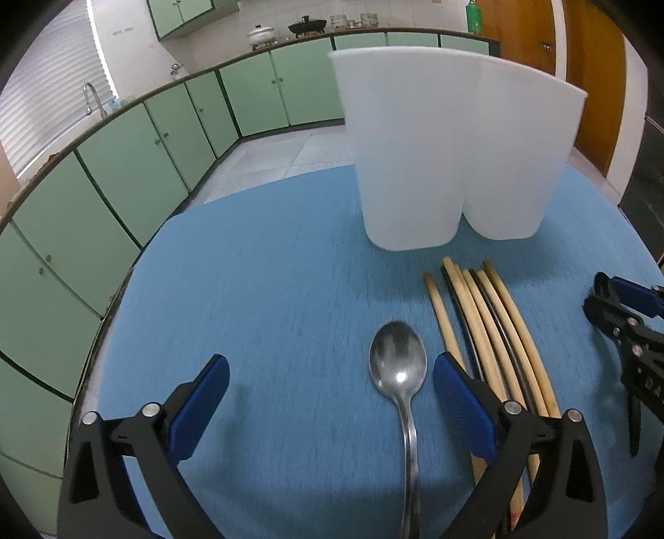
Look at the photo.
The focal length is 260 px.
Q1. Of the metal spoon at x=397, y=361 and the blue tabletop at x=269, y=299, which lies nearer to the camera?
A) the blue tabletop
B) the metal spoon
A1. B) the metal spoon

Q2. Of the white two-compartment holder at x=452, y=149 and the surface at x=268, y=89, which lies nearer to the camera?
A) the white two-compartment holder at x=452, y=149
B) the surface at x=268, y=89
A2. A) the white two-compartment holder at x=452, y=149

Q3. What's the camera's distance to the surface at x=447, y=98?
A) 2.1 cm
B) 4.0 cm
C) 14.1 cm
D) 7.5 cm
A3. D) 7.5 cm

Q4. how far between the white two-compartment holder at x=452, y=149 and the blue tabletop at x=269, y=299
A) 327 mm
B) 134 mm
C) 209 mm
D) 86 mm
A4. B) 134 mm

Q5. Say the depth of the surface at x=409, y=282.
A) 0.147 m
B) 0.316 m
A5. A) 0.147 m

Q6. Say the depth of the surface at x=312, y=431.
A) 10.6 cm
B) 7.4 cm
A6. A) 10.6 cm

